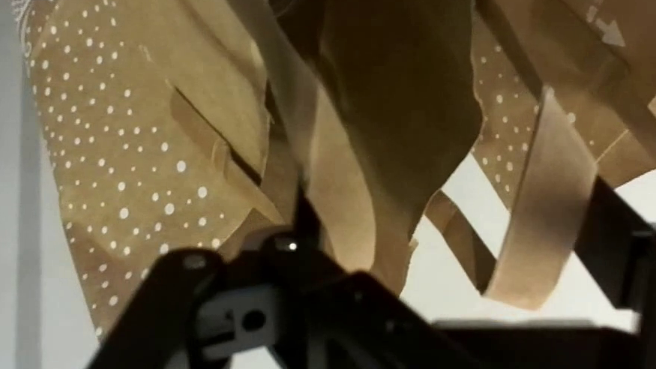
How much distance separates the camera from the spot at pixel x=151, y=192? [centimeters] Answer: I'd say 30 centimeters.
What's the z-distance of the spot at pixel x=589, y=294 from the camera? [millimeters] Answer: The spot at pixel x=589, y=294 sits about 587 millimeters away.
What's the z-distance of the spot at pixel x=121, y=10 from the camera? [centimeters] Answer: Depth: 29 centimeters.
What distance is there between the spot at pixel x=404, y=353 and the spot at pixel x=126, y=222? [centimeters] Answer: It comes to 25 centimeters.
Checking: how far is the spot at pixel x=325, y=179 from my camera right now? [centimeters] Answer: 16 centimeters from the camera.
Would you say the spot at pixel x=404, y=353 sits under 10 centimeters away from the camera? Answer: yes
